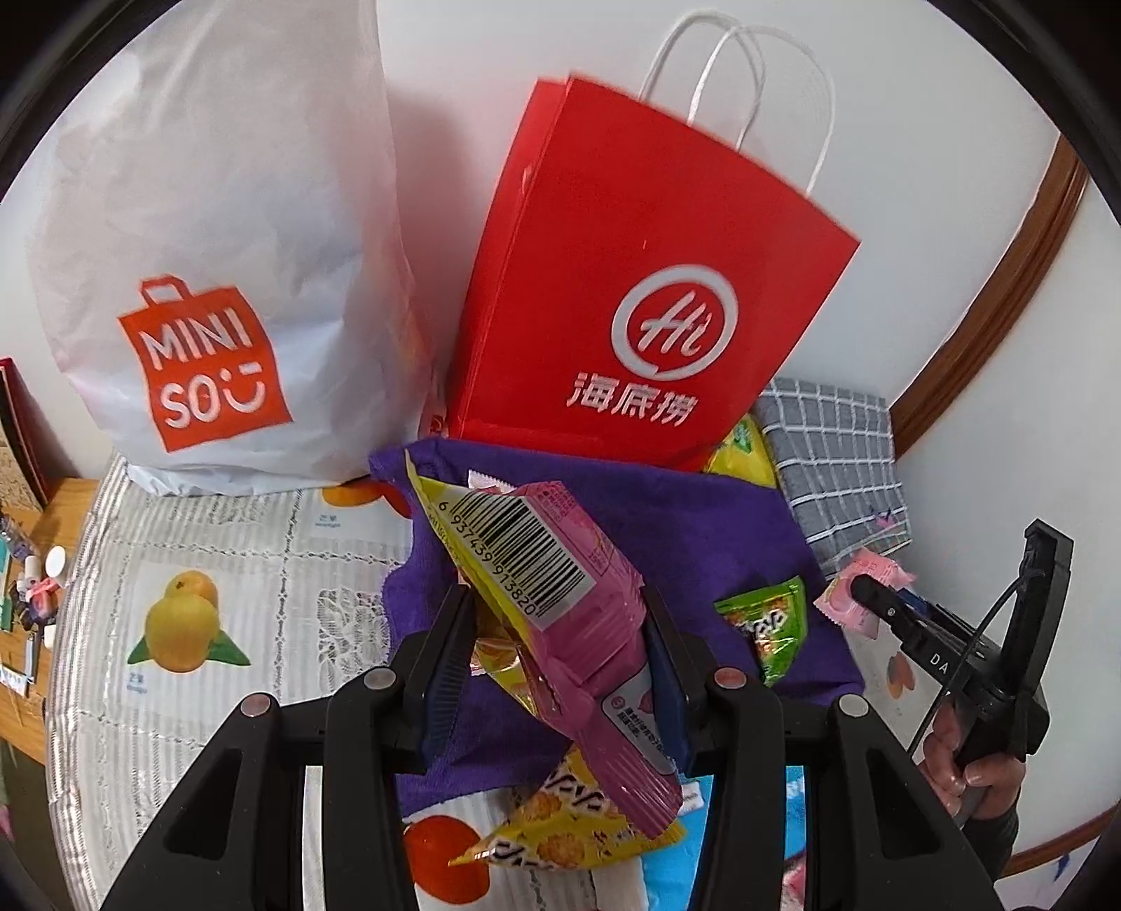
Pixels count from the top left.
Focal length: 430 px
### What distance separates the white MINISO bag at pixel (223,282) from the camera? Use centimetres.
12.4 centimetres.

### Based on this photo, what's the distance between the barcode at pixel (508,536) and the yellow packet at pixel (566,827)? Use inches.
5.0 inches.

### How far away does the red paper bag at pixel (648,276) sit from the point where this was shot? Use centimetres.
21.3 centimetres.

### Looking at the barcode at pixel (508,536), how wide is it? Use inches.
0.7 inches.

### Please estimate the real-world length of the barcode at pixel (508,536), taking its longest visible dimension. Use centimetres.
3.6 centimetres.

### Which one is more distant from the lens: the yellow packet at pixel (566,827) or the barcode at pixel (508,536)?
The yellow packet.

